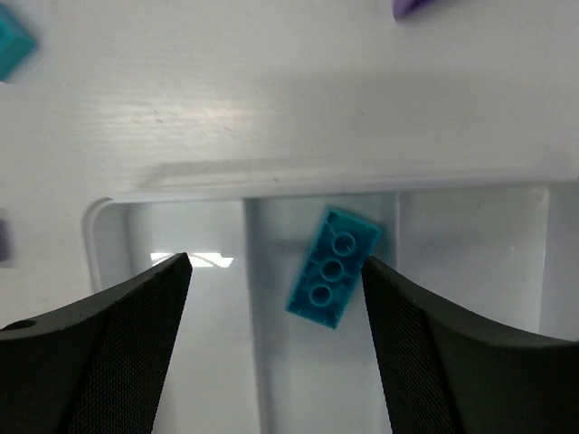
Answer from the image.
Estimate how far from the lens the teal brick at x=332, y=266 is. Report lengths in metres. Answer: 0.197 m.
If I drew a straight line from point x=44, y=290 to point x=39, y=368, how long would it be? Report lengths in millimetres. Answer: 206 mm.
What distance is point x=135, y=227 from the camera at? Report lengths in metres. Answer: 0.215 m.
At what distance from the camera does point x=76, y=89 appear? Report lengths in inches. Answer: 8.2 in.
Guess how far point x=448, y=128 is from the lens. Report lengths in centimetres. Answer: 20.6 cm.
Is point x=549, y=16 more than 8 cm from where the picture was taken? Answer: Yes.
